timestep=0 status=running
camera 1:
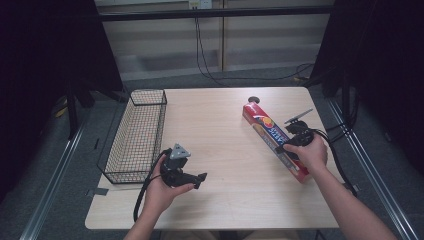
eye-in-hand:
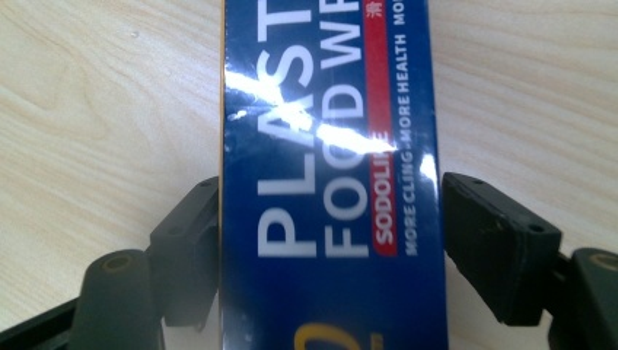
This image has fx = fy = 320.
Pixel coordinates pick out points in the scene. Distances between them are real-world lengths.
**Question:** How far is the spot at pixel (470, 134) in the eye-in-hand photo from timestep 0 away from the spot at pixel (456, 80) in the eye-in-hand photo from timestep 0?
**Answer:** 0.022 m

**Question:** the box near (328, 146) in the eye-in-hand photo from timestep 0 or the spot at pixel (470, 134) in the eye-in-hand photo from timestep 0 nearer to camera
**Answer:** The box near (328, 146) in the eye-in-hand photo from timestep 0

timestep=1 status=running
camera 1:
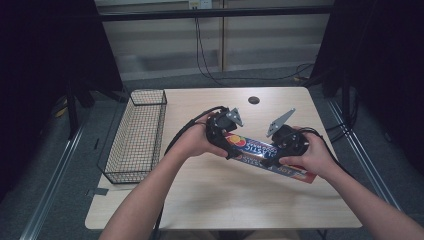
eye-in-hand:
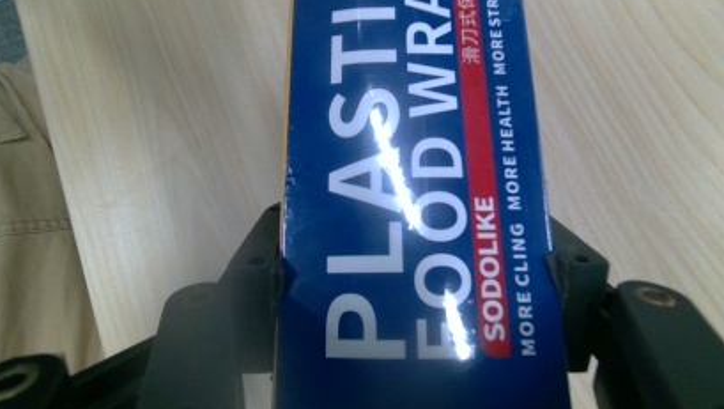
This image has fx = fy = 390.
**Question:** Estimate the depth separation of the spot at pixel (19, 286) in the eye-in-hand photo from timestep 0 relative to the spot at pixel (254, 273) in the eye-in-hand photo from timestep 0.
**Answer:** 0.064 m

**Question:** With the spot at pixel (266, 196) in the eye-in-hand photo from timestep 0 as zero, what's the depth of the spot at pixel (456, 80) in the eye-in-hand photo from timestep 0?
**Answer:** 0.051 m

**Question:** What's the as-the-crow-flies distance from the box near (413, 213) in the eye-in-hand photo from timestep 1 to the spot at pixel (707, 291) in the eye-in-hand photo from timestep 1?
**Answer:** 0.213 m

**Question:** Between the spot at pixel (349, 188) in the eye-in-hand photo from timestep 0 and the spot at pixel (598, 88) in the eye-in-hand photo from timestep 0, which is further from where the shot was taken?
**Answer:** The spot at pixel (598, 88) in the eye-in-hand photo from timestep 0

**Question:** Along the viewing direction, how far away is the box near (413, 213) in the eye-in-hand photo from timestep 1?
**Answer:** 0.065 m

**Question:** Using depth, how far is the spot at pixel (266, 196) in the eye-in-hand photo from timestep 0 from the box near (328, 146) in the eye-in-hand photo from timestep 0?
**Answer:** 0.019 m

